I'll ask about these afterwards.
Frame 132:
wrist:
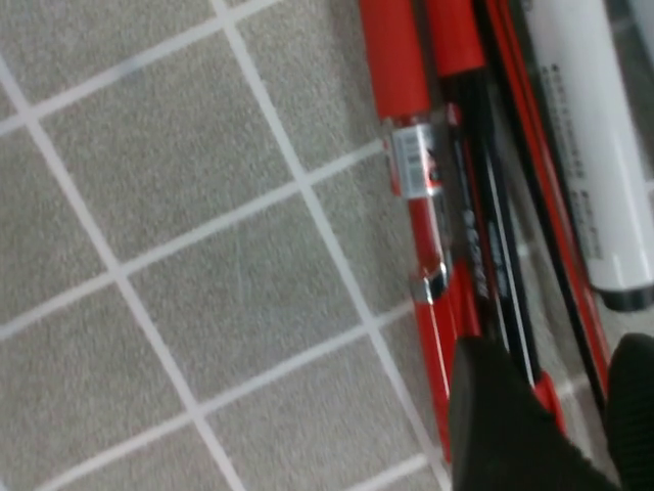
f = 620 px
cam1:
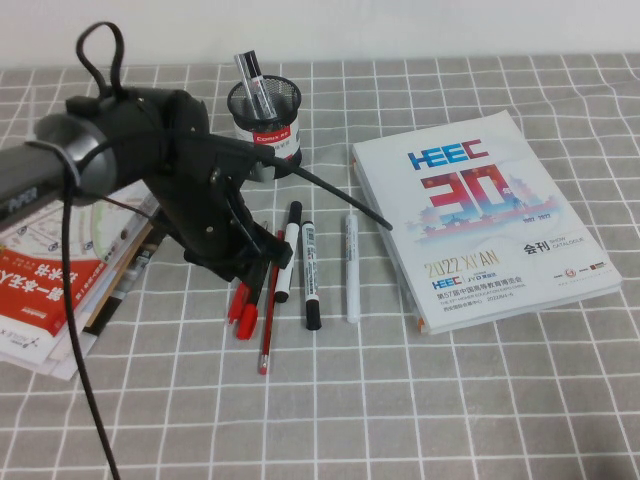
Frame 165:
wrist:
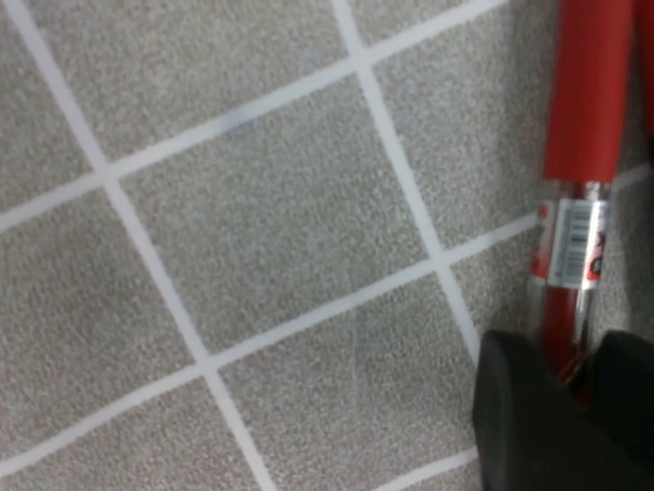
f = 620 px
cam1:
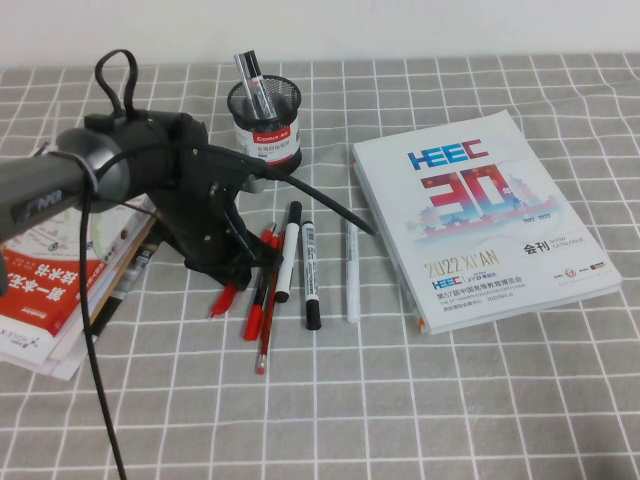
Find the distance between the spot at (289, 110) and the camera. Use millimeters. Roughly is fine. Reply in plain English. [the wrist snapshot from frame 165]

The spot at (289, 110) appears at a camera distance of 109 millimeters.

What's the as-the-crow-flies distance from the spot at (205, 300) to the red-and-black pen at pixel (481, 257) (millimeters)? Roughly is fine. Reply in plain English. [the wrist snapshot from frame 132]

The estimated distance from the red-and-black pen at pixel (481, 257) to the spot at (205, 300) is 66 millimeters.

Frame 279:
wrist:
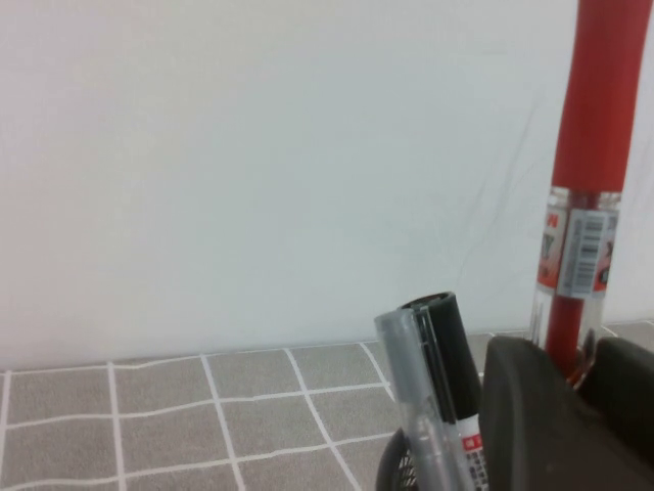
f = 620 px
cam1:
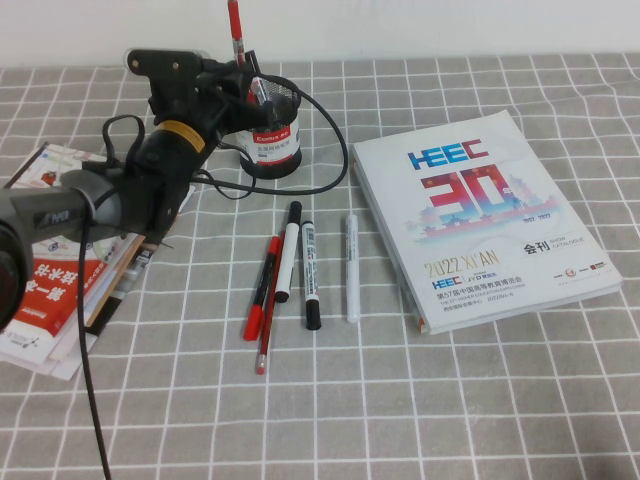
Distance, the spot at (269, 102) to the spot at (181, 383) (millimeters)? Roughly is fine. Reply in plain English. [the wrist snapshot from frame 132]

In the real scene, the spot at (269, 102) and the spot at (181, 383) are separated by 71 millimeters, point to point.

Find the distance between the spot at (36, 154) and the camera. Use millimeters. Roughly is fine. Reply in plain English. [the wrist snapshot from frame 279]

The distance between the lens and the spot at (36, 154) is 282 millimeters.

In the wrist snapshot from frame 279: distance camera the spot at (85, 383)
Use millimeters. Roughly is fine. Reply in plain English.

In camera coordinates, the spot at (85, 383) has a depth of 339 millimeters.

